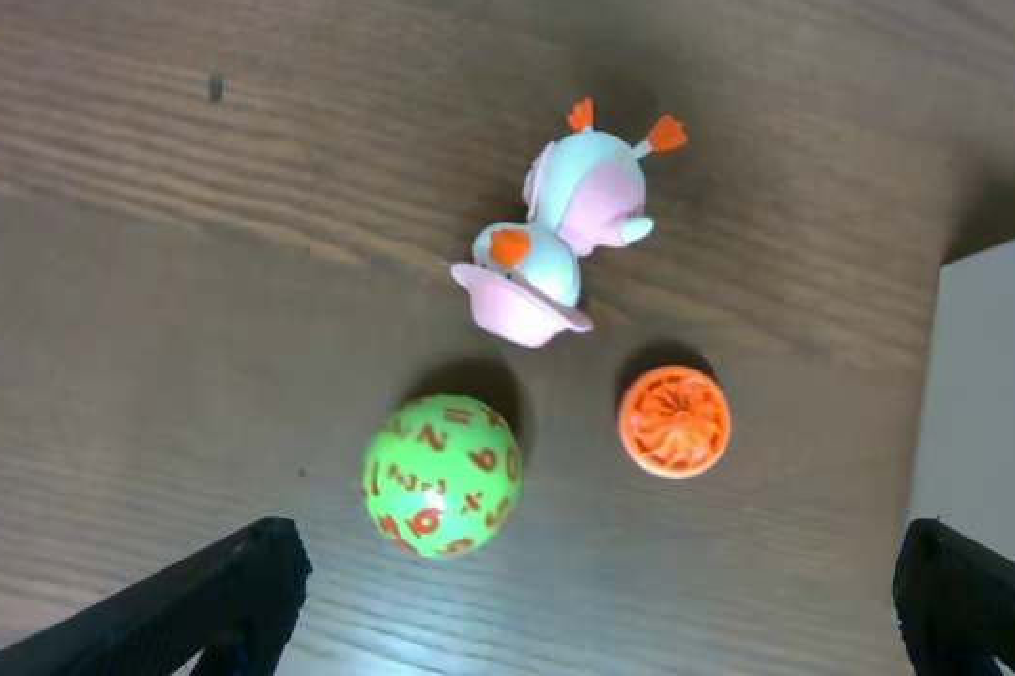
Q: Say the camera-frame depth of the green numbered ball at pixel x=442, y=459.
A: 232 millimeters
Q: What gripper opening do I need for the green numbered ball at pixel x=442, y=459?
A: 59 millimeters
